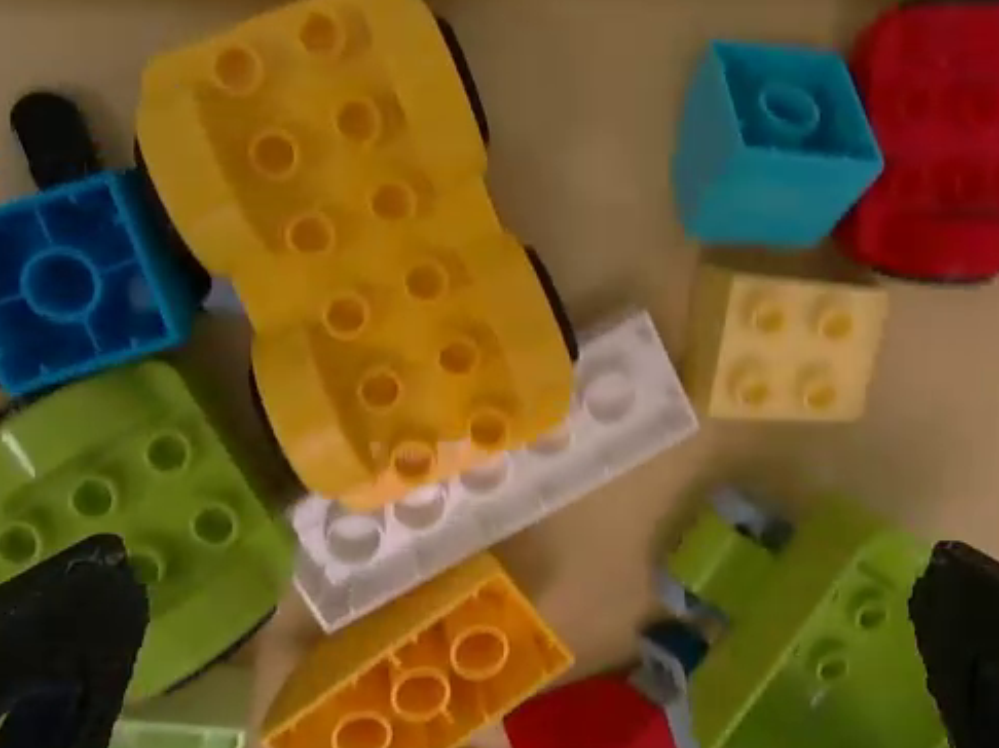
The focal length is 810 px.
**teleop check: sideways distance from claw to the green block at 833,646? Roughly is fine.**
right 8 cm

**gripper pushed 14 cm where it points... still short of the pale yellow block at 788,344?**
no

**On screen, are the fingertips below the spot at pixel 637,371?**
yes

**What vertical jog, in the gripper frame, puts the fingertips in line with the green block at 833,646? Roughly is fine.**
down 10 cm

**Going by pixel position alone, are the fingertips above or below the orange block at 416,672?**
above

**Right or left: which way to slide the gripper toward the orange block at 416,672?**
left

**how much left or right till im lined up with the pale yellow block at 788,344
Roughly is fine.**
right 6 cm

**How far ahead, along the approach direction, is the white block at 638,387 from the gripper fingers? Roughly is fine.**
~8 cm

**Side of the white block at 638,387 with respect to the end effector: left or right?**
right

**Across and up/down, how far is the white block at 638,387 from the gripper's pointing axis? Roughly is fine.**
right 3 cm and down 3 cm

